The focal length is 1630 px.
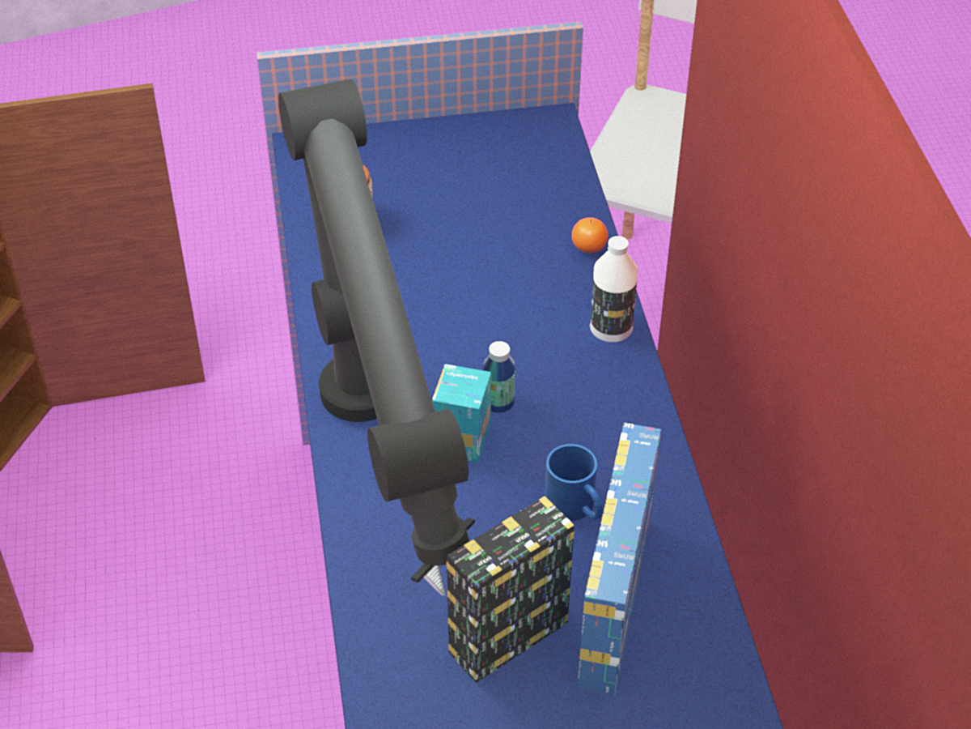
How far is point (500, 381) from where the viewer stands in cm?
246.3

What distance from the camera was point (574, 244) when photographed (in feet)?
9.032

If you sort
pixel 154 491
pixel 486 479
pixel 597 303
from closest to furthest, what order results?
pixel 486 479, pixel 597 303, pixel 154 491

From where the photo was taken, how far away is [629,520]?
2.110 meters

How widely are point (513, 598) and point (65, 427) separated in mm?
1840

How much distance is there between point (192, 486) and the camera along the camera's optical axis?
353.6 centimetres

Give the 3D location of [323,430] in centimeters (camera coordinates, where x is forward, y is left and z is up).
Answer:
(248.9, 24.8, -10.1)

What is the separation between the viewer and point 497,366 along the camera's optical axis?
2.451 m

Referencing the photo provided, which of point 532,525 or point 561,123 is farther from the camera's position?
point 561,123

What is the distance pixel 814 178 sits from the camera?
2.435 metres

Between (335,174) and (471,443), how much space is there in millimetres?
470

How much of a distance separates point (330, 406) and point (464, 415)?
9.36 inches

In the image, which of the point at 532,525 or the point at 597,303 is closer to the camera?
the point at 532,525

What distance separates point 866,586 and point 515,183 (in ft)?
3.129

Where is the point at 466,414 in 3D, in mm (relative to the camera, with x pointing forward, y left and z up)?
(2373, 28, -72)

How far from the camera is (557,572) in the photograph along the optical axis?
2.135m

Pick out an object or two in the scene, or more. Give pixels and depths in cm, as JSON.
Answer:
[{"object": "bottle", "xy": [501, 377], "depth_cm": 245.7}, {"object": "mug", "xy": [573, 482], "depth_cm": 230.7}]

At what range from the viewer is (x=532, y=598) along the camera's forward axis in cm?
213.5
